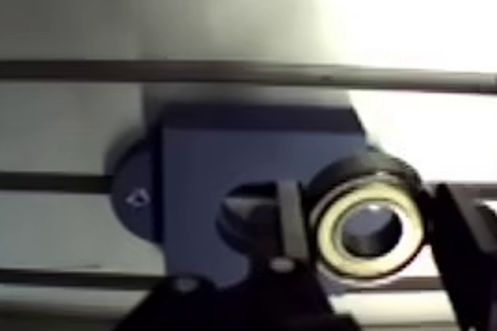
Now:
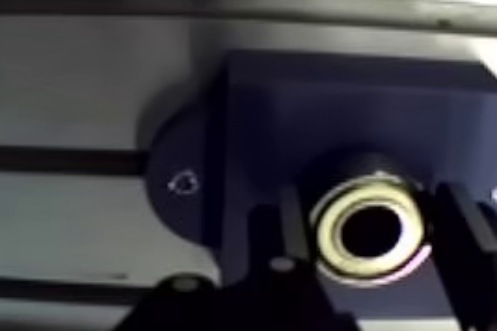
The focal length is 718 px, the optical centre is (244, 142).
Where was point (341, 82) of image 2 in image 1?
[241, 128]
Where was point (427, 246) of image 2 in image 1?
moved
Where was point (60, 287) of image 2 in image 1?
[51, 275]
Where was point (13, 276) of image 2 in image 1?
[16, 267]
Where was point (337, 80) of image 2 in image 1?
[239, 127]
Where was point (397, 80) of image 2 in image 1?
[282, 125]
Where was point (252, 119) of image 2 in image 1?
[180, 154]
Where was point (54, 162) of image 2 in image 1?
[46, 183]
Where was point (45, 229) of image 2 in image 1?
[39, 232]
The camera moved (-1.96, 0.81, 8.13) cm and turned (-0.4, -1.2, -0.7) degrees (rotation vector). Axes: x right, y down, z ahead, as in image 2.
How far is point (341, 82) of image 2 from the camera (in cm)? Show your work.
Same point in image 1: (241, 128)
Lens distortion: small
Corrected for the turn = (241, 128) rotated by (0.4, 1.2, 0.7) degrees = (256, 123)
Shift in x = 256 - 341 = -85 px
Pixels from centre = 256 - 244 = 12 px
Depth = (focal length * move right - pixels from centre * move ahead) / shift = (718 * (-1.96) - 12 * 8.13) / (-85) = (-1407.28 - 97.56) / (-85) = -1504.84 / (-85) = 17.7 cm
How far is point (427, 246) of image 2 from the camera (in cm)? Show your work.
Same point in image 1: it moved, so can't triangulate
Depth by eye: about 18.0 cm
